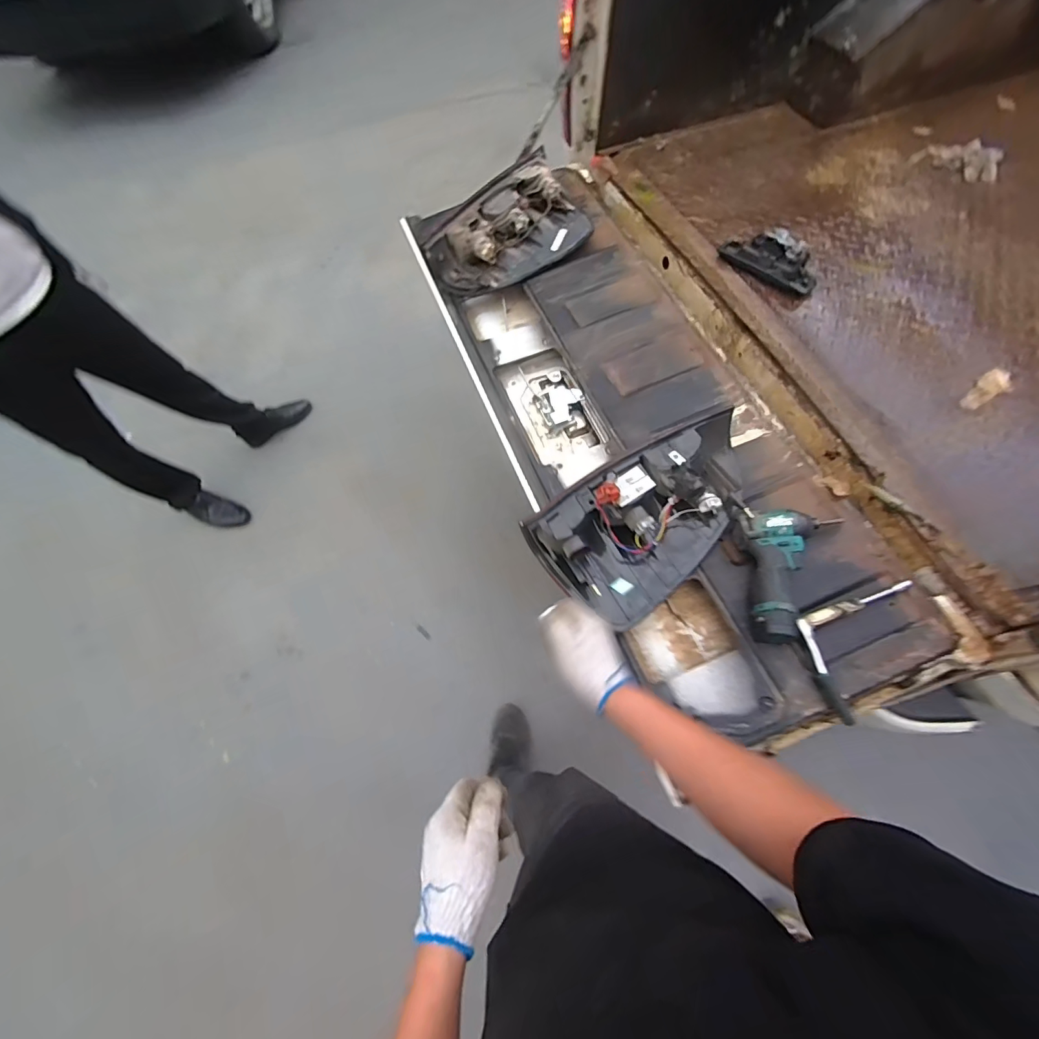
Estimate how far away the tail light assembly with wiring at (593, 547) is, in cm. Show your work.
Edge pixels: (535, 555), (732, 411)
Physical span: about 38.6 cm
Span in pixels = sqrt((732 - 535)^2 + (555 - 411)^2) = 244 px
Focal length: about 460 px
Distance from the camera = focal length * physical span / span in pixels = 460 * 38.6 / 244 = 72.8 cm
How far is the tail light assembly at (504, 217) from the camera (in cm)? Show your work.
Edge pixels: (446, 288), (566, 193)
Physical span: about 34.8 cm
Span in pixels = sqrt((566 - 446)^2 + (288 - 193)^2) = 153 px
Distance from the camera = focal length * physical span / span in pixels = 460 * 34.8 / 153 = 104.6 cm
